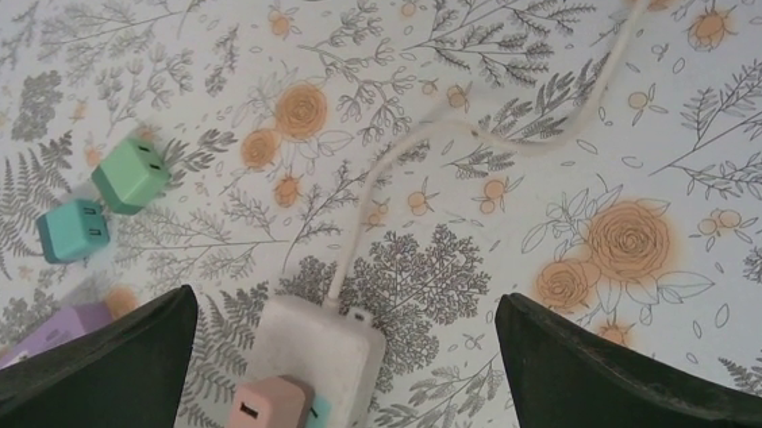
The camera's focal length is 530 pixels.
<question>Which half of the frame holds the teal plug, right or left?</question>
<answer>Left.</answer>
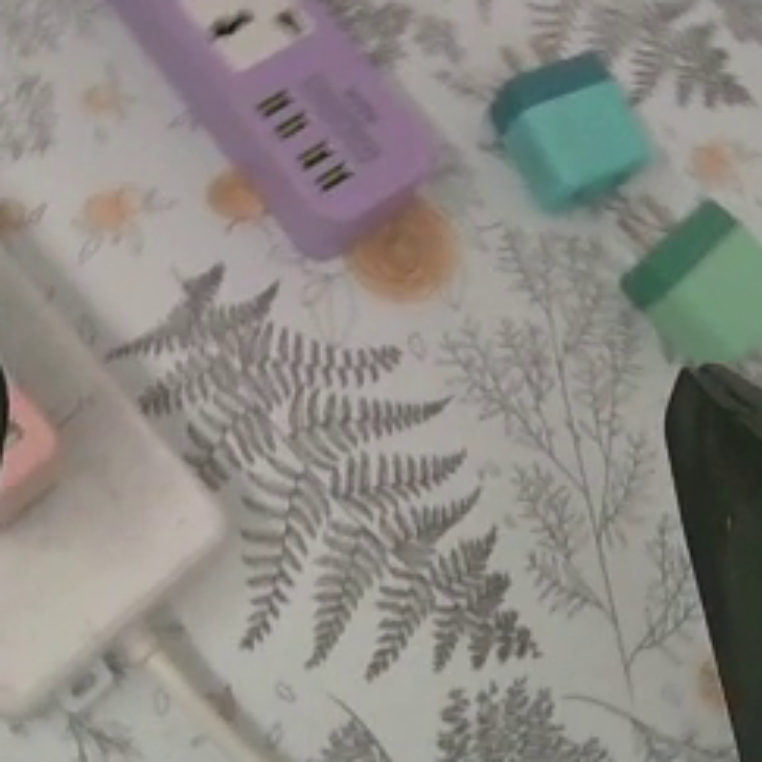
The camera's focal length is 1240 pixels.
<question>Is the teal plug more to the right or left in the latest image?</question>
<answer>Right.</answer>
